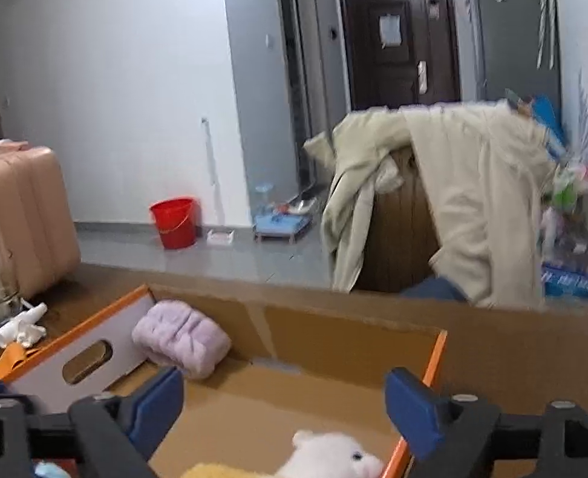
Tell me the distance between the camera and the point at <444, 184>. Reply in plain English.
The depth is 0.97 m.
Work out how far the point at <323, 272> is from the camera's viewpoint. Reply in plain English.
About 2.47 m.
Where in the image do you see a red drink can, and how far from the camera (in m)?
I can't find the red drink can in this picture.
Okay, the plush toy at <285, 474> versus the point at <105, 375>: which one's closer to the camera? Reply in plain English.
That's the plush toy at <285, 474>.
